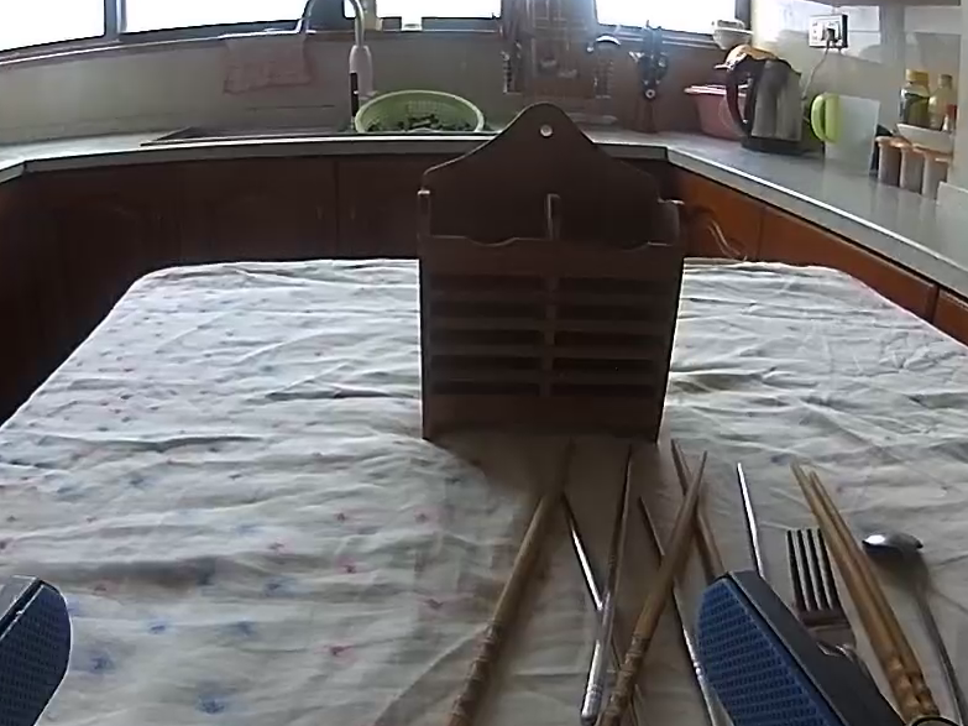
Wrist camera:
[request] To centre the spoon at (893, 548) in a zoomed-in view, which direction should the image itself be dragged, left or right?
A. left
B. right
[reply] A
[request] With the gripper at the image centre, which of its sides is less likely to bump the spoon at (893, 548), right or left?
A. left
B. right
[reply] A
